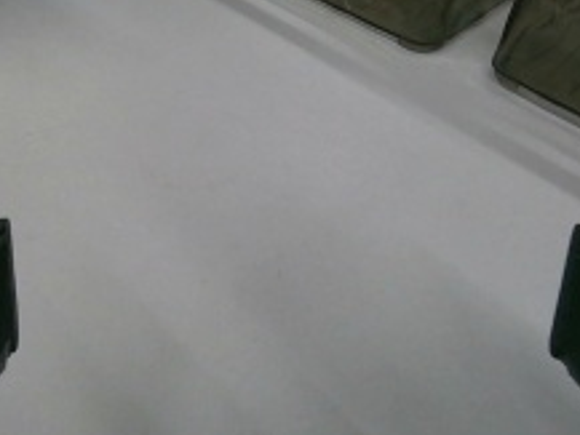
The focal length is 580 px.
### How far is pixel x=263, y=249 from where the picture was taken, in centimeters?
It's roughly 16.8 centimeters from the lens.

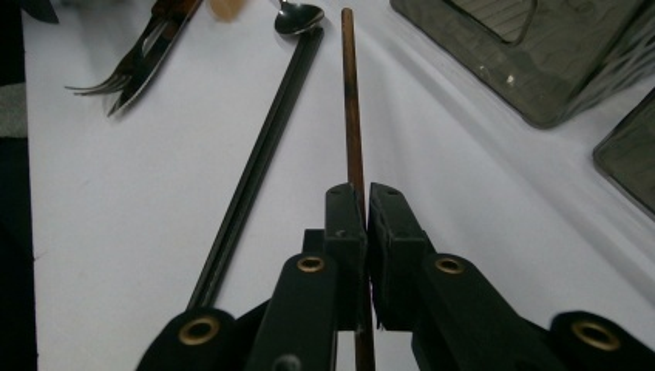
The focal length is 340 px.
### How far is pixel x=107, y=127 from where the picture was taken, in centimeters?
It's roughly 22.1 centimeters from the lens.

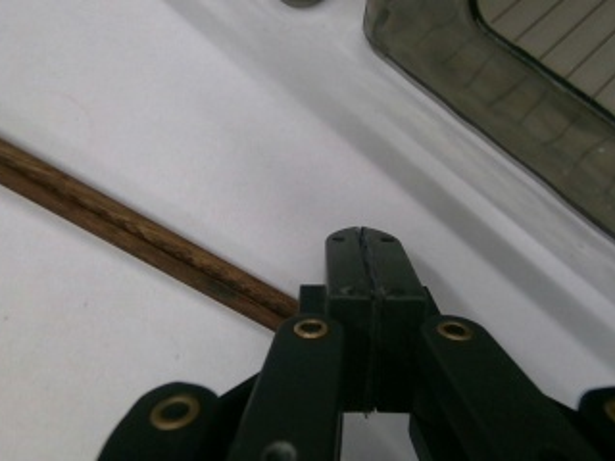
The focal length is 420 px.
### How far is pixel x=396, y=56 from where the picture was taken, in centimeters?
It's roughly 13.1 centimeters from the lens.

